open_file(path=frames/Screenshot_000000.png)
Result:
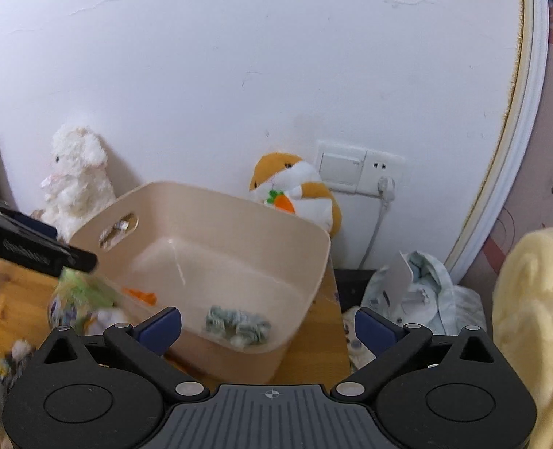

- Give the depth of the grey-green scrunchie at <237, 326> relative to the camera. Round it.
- 0.30 m
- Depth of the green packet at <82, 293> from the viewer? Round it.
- 0.25 m
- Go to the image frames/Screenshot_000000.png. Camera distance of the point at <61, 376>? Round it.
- 0.05 m
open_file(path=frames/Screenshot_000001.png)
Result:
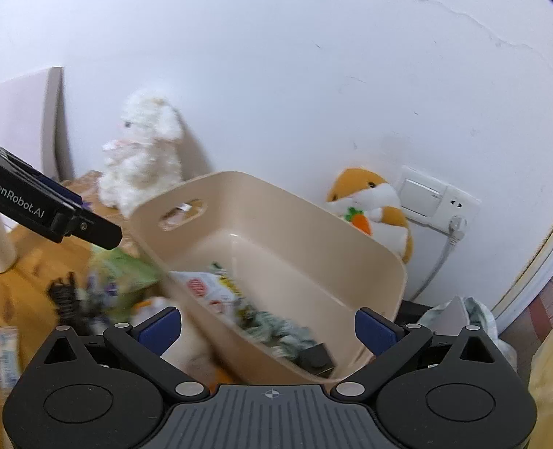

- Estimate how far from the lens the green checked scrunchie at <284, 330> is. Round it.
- 0.30 m
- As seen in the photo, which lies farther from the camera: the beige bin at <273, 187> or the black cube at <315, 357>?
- The beige bin
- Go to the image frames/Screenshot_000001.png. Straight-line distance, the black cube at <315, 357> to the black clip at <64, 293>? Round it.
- 0.31 m
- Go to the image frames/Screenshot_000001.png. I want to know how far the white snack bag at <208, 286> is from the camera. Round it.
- 0.27 m
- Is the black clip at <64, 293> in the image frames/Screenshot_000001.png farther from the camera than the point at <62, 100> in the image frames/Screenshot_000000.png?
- No
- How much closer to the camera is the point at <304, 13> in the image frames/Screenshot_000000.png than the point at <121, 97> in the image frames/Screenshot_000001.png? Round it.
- 0.13 m
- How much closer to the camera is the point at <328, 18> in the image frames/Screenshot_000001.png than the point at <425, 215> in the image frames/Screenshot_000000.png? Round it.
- 0.23 m
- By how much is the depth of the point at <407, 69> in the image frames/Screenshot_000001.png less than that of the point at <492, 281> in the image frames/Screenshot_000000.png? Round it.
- 0.12 m
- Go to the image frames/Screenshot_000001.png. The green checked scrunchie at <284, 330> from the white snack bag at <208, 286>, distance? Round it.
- 0.10 m
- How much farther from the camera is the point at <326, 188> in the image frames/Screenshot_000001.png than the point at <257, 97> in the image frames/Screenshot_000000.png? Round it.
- 0.06 m
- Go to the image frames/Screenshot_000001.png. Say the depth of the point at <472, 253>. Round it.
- 0.45 m
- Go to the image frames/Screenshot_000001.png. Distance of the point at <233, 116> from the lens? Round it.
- 0.44 m
